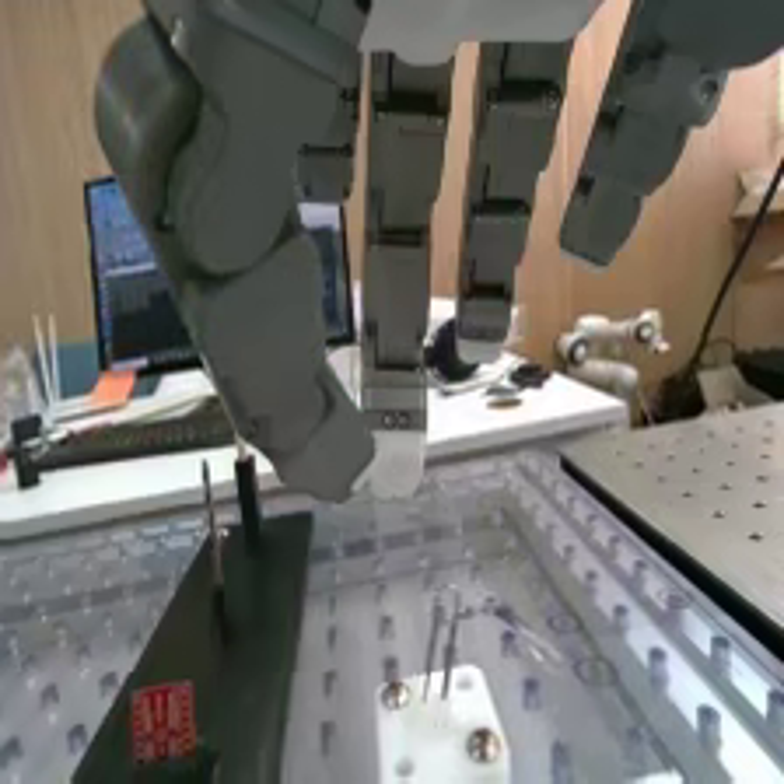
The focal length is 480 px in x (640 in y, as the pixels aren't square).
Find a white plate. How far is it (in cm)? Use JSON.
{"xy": [439, 726], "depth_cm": 15.6}
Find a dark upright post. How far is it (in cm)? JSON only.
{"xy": [250, 491], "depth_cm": 28.4}
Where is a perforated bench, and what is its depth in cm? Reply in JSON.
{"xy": [358, 603], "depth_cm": 23.4}
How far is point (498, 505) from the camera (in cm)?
30.7
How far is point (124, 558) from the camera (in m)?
0.314
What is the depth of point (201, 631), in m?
0.220
